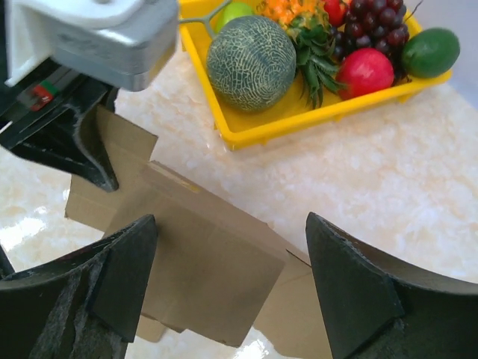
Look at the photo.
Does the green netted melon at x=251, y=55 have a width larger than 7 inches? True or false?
false
